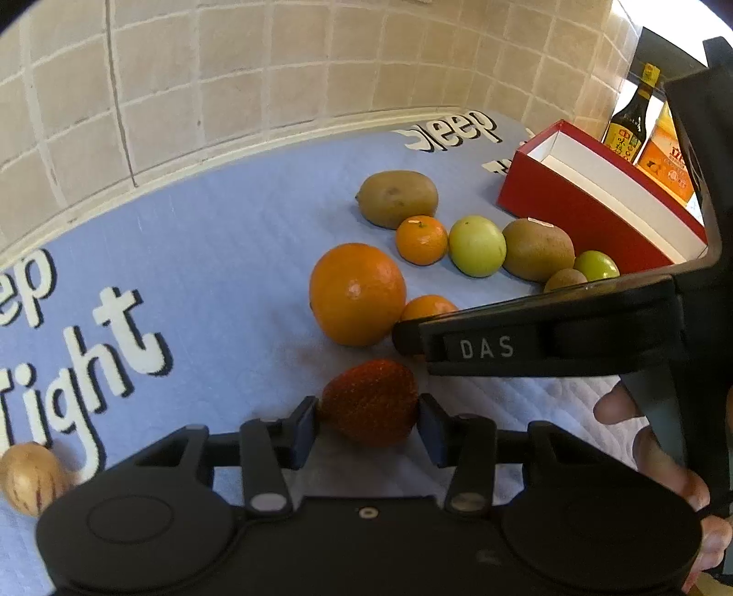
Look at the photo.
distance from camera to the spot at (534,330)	78 mm
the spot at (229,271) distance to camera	222 mm
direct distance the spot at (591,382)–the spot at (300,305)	206 mm
